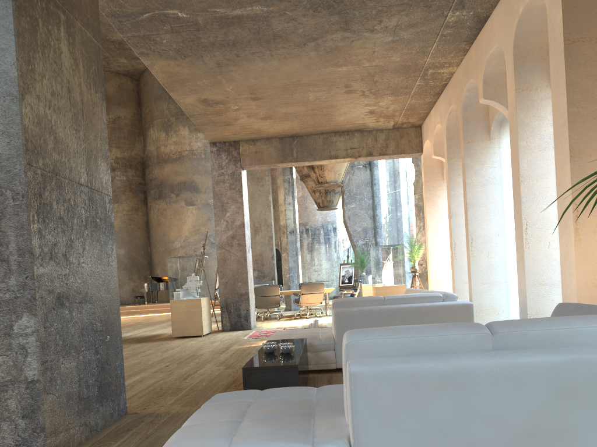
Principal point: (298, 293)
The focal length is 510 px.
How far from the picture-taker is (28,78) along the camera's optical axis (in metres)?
2.81

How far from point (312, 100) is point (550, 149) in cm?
419

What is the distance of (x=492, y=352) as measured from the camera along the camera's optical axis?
175cm

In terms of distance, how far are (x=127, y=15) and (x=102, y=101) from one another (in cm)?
229

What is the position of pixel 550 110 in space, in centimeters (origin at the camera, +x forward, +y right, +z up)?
(533, 262, 190)

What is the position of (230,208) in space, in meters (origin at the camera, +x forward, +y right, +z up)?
(10.40, -1.38, 1.71)

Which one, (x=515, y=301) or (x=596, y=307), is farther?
(x=515, y=301)

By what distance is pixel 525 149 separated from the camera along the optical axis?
17.6ft

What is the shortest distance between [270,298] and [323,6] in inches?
308

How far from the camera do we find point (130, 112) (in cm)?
2522

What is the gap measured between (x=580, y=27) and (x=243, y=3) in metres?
3.21

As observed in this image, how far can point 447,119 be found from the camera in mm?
8198

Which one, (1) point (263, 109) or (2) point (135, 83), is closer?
(1) point (263, 109)

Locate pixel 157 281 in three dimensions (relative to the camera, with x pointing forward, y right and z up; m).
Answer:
(23.48, -6.45, 0.49)

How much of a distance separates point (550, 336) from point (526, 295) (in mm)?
3910

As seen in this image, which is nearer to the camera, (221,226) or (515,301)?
(221,226)

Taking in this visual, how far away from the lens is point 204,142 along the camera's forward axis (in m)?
24.1

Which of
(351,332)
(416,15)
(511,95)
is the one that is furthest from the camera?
(416,15)

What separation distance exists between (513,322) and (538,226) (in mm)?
4001

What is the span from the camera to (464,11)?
19.0 ft

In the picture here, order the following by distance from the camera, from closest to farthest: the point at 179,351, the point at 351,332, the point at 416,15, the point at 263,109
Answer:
the point at 351,332, the point at 416,15, the point at 179,351, the point at 263,109

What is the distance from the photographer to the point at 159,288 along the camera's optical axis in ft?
74.5

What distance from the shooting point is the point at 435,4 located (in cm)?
560
